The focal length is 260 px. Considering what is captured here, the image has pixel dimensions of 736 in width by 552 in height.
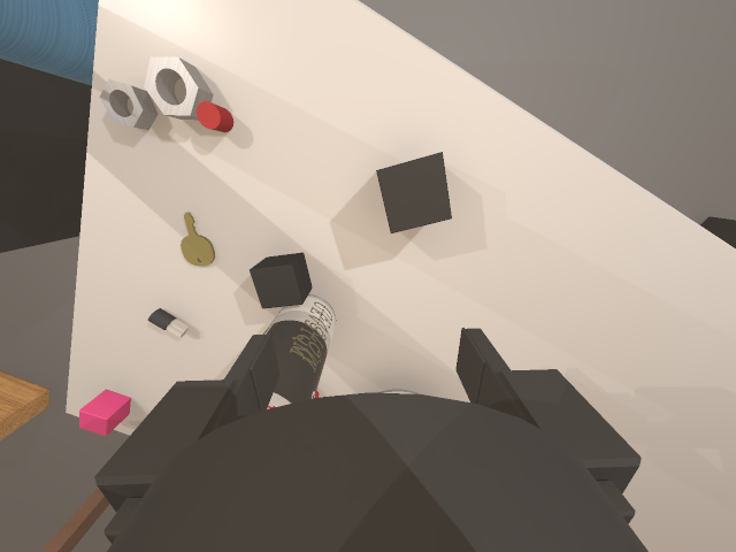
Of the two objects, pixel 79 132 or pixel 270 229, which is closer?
pixel 270 229

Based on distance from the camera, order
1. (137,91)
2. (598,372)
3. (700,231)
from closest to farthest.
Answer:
(137,91)
(700,231)
(598,372)

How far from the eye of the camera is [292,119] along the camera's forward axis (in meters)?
0.189

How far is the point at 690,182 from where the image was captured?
0.940m

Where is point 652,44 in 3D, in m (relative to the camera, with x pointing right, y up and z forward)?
(0.885, 0.720, 0.802)

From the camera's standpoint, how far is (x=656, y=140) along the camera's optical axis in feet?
2.944

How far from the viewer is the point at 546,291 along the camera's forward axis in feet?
0.755

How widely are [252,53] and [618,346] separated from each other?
0.394 m

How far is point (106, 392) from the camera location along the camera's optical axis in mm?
298

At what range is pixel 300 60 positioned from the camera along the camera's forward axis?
6.93 inches

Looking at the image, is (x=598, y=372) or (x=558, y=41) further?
(x=558, y=41)

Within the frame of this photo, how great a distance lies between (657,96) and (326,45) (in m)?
1.270

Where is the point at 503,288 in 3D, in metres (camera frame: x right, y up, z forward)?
(0.121, -0.011, 0.231)

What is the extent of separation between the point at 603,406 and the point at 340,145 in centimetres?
37.0

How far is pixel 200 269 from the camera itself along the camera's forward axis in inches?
9.38

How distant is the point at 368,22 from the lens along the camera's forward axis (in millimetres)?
167

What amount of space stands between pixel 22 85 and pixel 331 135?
1.869 ft

